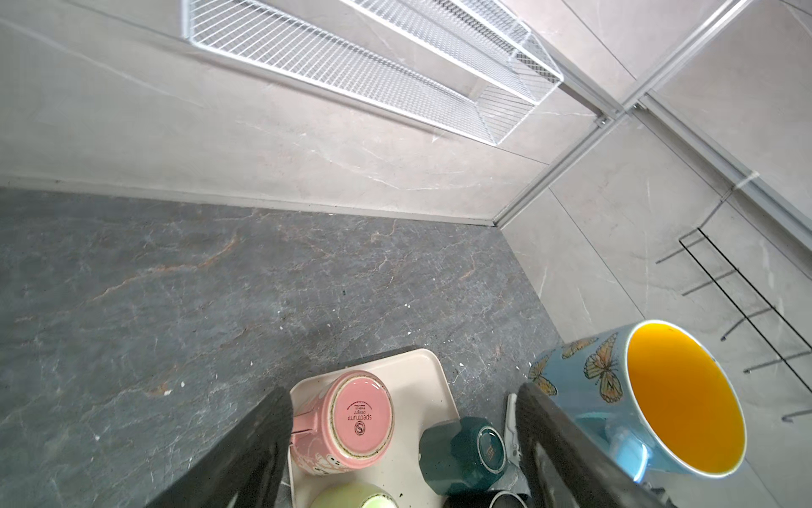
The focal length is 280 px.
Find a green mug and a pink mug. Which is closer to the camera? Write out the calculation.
Green mug: at (463, 457), depth ≈ 35.6 cm
Pink mug: at (342, 422), depth ≈ 28.9 cm
Depths: 28.9 < 35.6
Closer: pink mug
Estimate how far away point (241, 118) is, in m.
0.423
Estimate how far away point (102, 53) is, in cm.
31.7
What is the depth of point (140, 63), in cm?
33.5
